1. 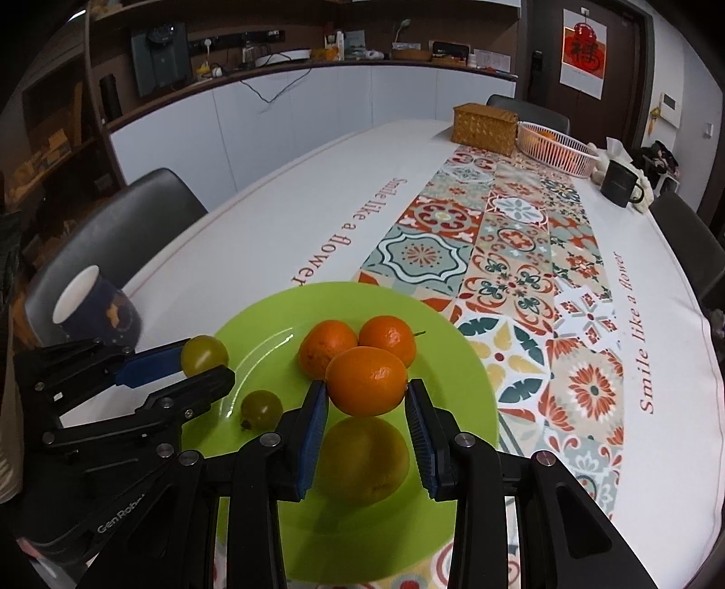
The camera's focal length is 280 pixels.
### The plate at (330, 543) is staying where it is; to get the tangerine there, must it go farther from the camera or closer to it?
closer

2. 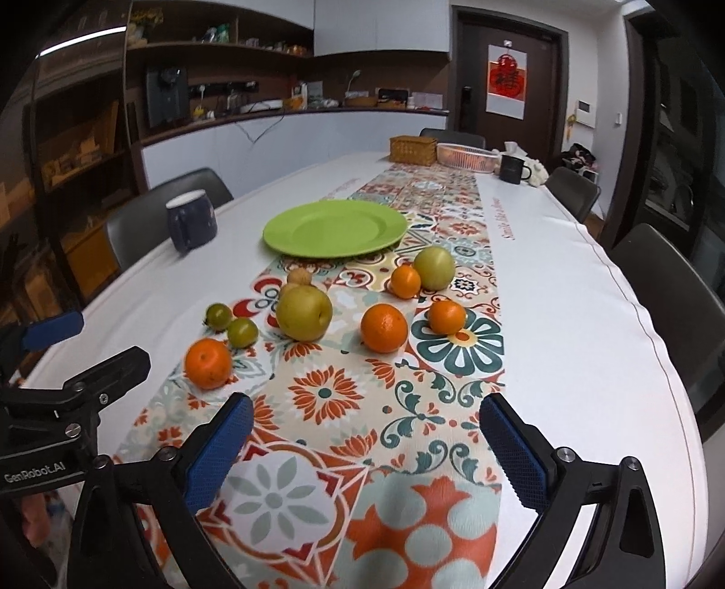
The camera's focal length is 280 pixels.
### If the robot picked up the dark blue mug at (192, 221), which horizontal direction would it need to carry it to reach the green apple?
right

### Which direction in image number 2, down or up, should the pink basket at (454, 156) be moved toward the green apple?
down

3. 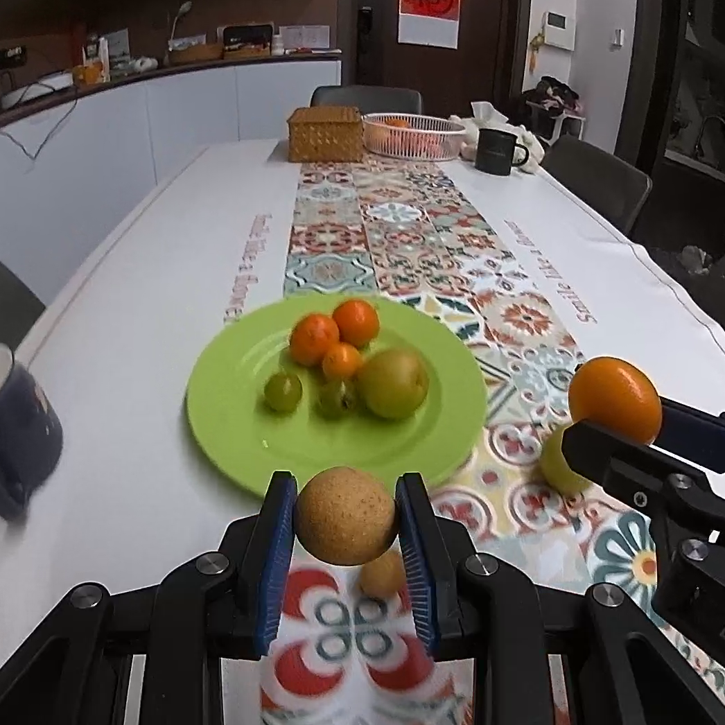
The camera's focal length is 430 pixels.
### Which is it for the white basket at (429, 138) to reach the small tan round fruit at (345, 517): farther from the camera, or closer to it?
closer

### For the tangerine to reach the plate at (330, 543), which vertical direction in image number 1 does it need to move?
down

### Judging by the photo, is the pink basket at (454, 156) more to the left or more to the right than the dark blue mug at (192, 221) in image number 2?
right

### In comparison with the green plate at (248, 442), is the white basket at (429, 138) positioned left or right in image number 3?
right

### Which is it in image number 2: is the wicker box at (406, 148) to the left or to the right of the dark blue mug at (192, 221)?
right

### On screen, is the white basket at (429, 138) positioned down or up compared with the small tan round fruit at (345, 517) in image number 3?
up

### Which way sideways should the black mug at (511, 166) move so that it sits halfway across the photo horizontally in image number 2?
left

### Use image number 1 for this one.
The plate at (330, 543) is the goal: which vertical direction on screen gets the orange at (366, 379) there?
down

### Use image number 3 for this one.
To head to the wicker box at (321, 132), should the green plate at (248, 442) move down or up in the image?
up

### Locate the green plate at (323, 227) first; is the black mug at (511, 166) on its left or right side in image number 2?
right

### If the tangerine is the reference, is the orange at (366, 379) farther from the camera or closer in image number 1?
closer

